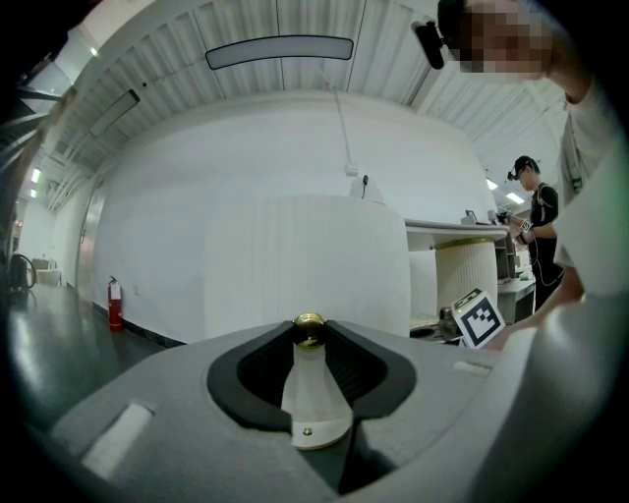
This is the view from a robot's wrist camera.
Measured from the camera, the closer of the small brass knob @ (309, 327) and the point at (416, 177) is the small brass knob @ (309, 327).
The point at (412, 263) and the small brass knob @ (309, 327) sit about 39.8 in from each other.
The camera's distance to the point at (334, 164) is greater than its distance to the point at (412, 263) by 5.3 in.
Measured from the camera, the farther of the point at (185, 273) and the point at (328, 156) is the point at (328, 156).
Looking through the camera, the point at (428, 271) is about 34.3 in away.
